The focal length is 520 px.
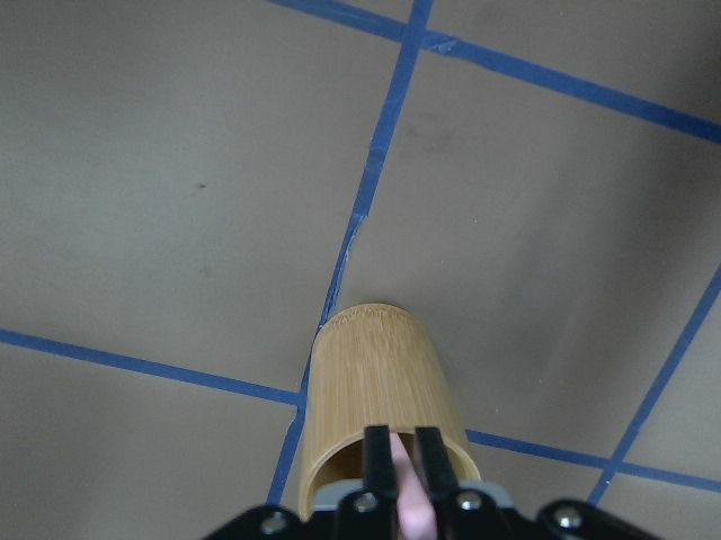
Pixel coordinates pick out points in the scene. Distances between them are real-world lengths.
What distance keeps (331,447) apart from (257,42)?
207 mm

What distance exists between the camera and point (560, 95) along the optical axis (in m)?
0.291

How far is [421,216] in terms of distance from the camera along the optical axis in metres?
0.314

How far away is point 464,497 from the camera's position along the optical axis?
0.113 meters

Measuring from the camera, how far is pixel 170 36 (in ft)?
0.895

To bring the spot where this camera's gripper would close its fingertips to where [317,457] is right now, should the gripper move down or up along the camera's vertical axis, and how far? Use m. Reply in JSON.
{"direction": "down", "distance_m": 0.024}

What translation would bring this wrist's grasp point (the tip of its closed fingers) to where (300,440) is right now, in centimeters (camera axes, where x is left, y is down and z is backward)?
(5.6, 6.3, -21.0)

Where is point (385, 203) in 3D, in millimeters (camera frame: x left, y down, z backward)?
(-14, -40, -310)

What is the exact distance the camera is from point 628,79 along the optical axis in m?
0.289

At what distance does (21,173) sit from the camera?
0.970ft

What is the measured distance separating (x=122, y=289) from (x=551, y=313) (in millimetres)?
272

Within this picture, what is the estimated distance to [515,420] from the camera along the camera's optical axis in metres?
0.371

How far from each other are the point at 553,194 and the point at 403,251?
0.095 m

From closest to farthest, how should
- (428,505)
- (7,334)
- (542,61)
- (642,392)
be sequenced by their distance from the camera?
(428,505), (542,61), (7,334), (642,392)

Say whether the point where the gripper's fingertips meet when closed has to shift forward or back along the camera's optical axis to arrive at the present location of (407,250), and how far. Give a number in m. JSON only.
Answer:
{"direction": "forward", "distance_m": 0.161}

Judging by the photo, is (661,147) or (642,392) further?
(642,392)

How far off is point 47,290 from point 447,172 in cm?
25.4

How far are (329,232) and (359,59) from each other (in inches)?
3.88

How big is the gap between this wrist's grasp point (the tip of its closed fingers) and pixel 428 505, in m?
0.035

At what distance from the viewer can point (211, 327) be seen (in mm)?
335

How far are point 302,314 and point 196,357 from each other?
0.076 meters

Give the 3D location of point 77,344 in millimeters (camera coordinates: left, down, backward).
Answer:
(184, 48, -336)

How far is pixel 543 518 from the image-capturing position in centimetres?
10.6

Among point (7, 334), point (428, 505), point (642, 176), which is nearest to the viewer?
point (428, 505)

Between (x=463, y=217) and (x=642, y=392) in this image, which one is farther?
(x=642, y=392)

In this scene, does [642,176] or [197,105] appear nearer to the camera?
[197,105]

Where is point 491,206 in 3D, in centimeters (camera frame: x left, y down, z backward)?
(-7.7, -3.8, -31.3)
